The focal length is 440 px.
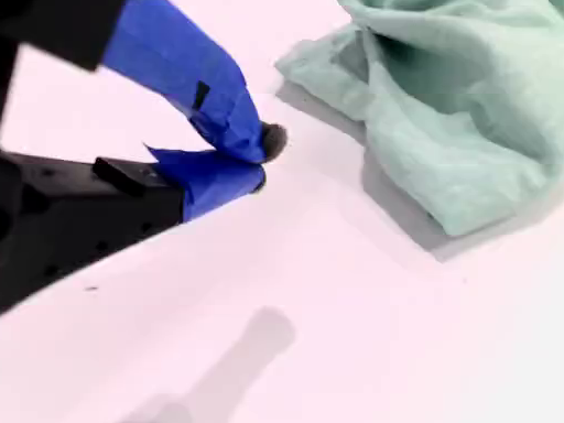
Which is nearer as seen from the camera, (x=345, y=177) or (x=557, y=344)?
(x=557, y=344)

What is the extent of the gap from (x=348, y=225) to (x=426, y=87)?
5.1 centimetres

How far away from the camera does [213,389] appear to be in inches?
5.04

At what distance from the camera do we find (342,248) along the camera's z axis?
0.141 m

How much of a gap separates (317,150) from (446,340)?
90 mm

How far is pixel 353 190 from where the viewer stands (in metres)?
0.154

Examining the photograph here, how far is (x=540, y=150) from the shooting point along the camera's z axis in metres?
0.112

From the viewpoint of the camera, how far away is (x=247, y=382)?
12.5cm

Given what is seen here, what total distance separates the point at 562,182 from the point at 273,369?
99 mm

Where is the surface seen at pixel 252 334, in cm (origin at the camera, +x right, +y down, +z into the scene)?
(-0.9, 3.8, 13.4)

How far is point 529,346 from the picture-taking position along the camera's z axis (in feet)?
0.334

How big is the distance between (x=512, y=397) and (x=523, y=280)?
1.19 inches

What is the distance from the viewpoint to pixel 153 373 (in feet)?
0.457

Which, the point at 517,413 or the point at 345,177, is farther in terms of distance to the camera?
the point at 345,177

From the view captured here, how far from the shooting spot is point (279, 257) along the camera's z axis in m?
0.149

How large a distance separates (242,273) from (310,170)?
4.8 centimetres

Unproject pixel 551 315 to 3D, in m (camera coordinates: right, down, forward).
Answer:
(0.065, 0.025, 0.104)

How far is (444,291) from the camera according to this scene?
4.67 inches

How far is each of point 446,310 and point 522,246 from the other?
2.8 cm

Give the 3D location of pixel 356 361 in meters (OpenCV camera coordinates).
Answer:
(0.020, 0.040, 0.116)

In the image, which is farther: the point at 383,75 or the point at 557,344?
the point at 383,75
